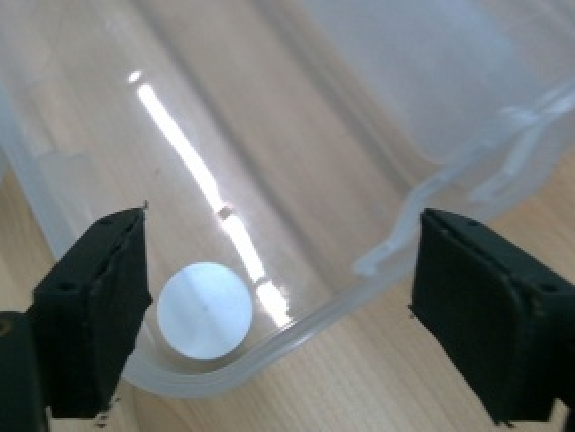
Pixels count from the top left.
Q1. Where along the depth axis is the point at x=25, y=67, counting from the camera?
(A) 10.6 inches
(B) 5.8 inches
A1. A

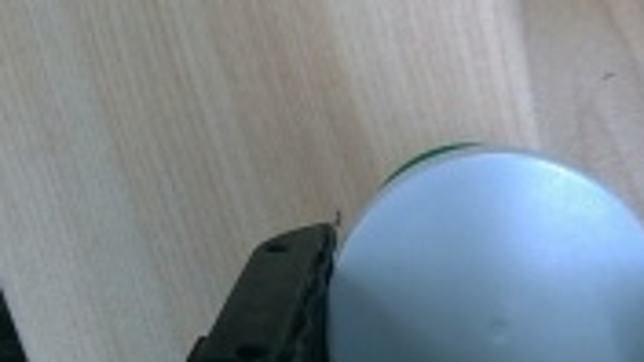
Q2. Where along the depth axis is the point at x=495, y=34, counting from the camera?
(A) 6.6 inches
(B) 3.5 inches
A2. A

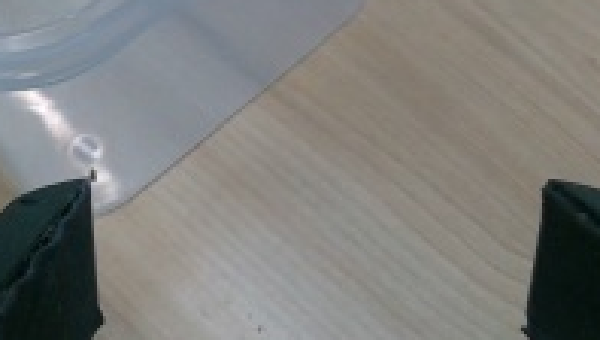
Q3. Where along the depth axis is the point at x=516, y=186, counting from the camera?
(A) 6.6 inches
(B) 15.6 inches
(C) 10.2 inches
A3. C

